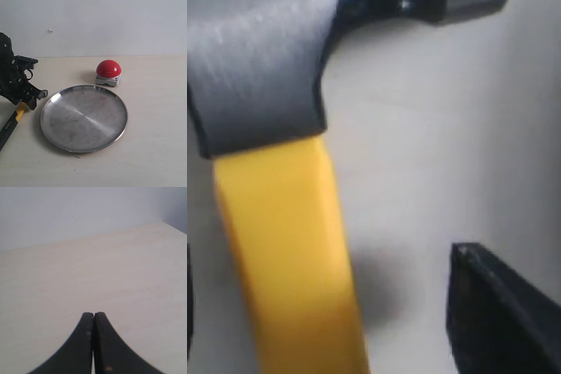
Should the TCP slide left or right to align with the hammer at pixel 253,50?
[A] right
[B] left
B
